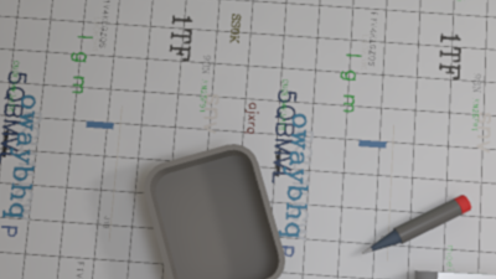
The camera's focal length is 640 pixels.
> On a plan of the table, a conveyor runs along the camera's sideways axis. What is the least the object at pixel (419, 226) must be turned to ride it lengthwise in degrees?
around 26 degrees
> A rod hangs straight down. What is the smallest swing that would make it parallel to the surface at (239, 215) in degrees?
around 90 degrees
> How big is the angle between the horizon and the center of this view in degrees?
around 79 degrees
